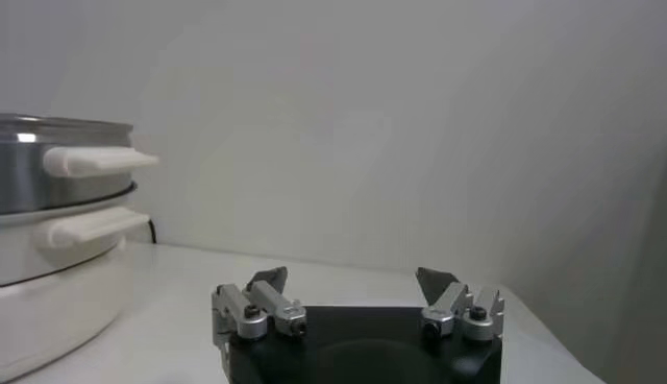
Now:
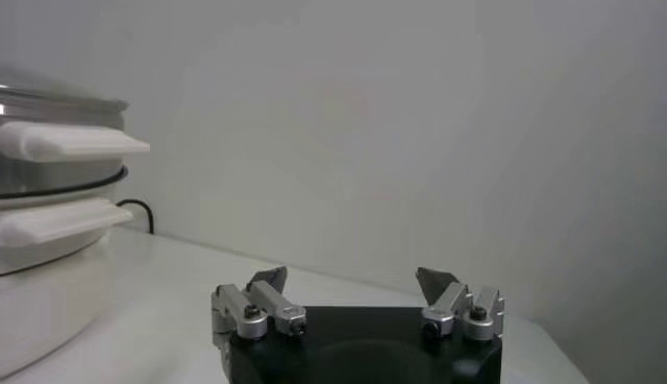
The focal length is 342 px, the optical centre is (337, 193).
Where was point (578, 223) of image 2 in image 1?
[534, 199]
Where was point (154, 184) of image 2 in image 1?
[154, 197]
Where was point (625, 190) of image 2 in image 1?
[569, 167]
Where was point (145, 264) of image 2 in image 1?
[153, 269]
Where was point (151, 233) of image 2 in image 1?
[154, 242]
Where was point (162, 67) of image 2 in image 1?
[153, 90]
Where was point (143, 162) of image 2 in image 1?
[142, 178]
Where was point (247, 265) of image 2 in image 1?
[247, 264]
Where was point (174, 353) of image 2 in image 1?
[192, 335]
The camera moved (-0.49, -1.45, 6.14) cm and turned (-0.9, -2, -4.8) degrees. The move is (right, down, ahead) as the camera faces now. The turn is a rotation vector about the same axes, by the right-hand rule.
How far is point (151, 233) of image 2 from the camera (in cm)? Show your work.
In image 1: (154, 242)
Lens distortion: small
Corrected for the turn = (154, 242) rotated by (0.9, 2, 4.8) degrees = (166, 221)
Disparity in x = 166 - 151 = 15 px
Pixels from centre = 166 - 337 = -171 px
Depth = (focal length * move right - pixels from centre * move ahead) / disparity = (342 * (-0.49) - (-171) * 6.14) / 15 = (-167.58 - (-1049.94)) / 15 = 882.36 / 15 = 58.8 cm
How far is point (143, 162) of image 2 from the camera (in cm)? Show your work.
In image 1: (142, 178)
Lens distortion: small
Corrected for the turn = (142, 178) rotated by (0.9, 2, 4.8) degrees = (159, 157)
Disparity in x = 159 - 143 = 16 px
Pixels from centre = 159 - 337 = -178 px
Depth = (focal length * move right - pixels from centre * move ahead) / disparity = (342 * (-0.49) - (-178) * 6.14) / 16 = (-167.58 - (-1092.92)) / 16 = 925.34 / 16 = 57.8 cm
